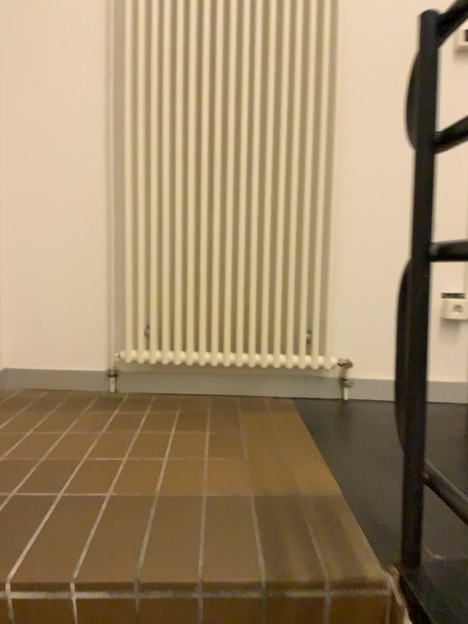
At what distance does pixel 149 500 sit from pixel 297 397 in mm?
919

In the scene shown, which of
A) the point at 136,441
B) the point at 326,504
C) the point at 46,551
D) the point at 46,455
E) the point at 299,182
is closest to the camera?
the point at 46,551

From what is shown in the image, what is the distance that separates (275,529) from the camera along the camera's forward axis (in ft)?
3.28

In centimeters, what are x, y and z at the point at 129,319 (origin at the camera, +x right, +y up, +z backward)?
(-39, -5, -196)

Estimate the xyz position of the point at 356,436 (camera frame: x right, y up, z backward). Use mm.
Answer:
(365, -390, -1558)

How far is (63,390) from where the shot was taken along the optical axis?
2023 millimetres

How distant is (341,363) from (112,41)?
1441 mm

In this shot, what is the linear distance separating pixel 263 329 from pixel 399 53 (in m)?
1.08

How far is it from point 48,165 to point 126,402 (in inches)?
37.3

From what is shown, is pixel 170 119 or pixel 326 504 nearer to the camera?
pixel 326 504

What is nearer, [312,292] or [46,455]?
[46,455]

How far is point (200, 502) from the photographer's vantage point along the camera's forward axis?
110 centimetres

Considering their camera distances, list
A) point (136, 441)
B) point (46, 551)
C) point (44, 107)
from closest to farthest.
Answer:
point (46, 551) → point (136, 441) → point (44, 107)

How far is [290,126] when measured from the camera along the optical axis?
1857mm

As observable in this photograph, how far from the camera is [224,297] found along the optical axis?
6.40ft

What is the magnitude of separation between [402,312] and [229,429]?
2.49ft

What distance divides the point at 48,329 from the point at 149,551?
51.6 inches

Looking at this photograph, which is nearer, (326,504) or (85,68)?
(326,504)

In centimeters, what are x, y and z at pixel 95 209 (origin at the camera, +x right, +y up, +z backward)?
(-53, 37, -200)

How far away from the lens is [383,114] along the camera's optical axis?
6.09 ft

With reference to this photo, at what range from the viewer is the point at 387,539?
3.21 ft

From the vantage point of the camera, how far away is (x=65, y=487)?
1.16 metres

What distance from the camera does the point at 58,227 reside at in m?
2.02
